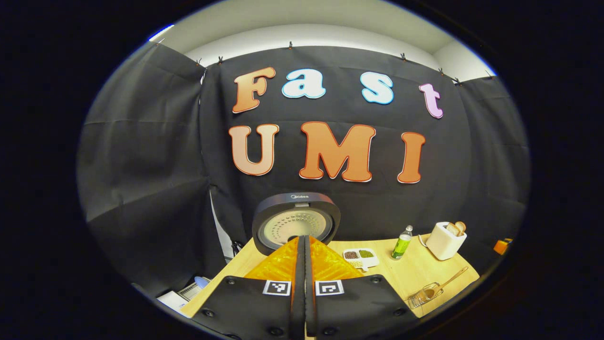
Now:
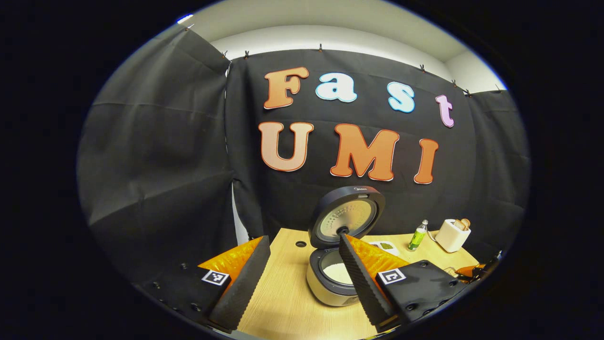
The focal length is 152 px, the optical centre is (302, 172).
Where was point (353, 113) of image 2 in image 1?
[322, 109]
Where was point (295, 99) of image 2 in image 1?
[262, 100]
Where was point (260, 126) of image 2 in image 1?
[230, 130]
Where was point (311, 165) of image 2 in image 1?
[280, 168]
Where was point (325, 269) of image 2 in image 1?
hidden
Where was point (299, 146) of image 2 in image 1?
[266, 148]
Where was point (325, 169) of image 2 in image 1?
[294, 172]
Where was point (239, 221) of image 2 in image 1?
[219, 225]
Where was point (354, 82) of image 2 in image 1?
[323, 76]
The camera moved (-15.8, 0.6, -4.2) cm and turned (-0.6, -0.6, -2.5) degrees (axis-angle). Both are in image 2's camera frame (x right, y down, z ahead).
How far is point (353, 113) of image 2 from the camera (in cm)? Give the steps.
In image 1: (322, 109)
Lens distortion: too large to triangulate
Estimated depth: about 74.1 cm
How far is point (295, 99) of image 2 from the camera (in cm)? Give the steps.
In image 1: (262, 100)
Lens distortion: too large to triangulate
Estimated depth: about 79.0 cm
